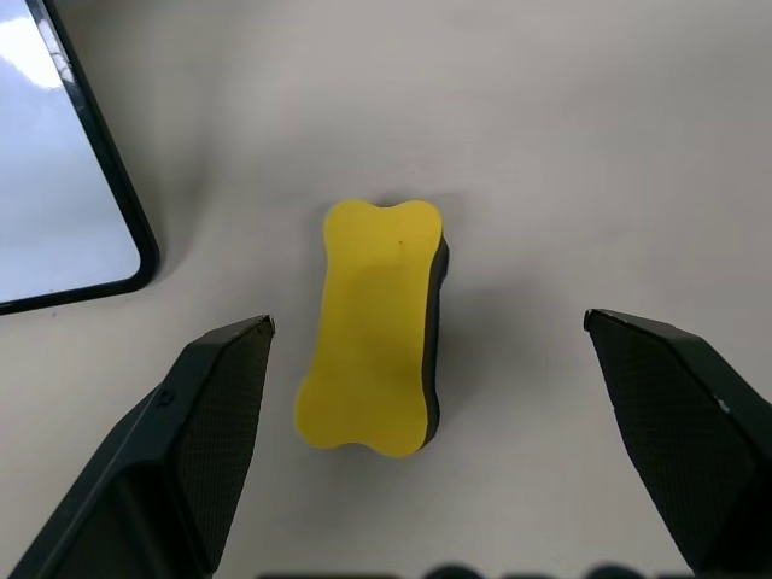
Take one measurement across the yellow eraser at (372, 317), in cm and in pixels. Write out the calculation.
Physical span ≈ 6.8 cm
Endpoints: (365, 444), (379, 208)
Span in the image = √((379 − 365)² + (444 − 208)²) = 236 px
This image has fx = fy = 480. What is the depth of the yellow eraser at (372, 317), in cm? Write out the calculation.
Depth = focal length × physical span ÷ span in the image = 480 × 6.8 ÷ 236 = 13.8 cm
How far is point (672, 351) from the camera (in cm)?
7.4
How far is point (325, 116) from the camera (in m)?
0.168
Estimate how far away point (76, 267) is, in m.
0.152
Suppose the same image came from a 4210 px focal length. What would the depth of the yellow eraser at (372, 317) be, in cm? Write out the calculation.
Depth = focal length × physical span ÷ span in the image = 4210 × 6.8 ÷ 236 = 121.3 cm
